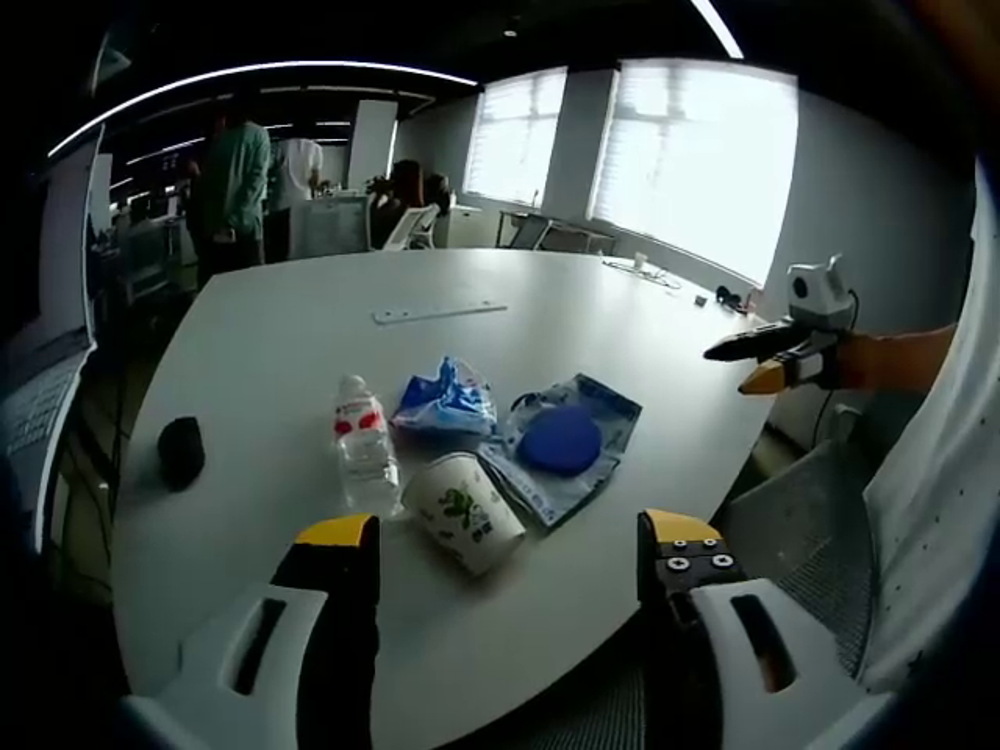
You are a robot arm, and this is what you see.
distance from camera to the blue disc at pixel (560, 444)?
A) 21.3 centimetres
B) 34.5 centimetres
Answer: B
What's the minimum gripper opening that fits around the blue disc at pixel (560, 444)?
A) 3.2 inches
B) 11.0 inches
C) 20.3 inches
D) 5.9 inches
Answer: A
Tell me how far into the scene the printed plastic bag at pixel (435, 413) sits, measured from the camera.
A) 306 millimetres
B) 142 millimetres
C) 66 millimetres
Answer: A
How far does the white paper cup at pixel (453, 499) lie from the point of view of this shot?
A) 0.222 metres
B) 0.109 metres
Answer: A
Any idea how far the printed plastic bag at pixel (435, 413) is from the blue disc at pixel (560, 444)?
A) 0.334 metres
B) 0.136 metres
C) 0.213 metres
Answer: B
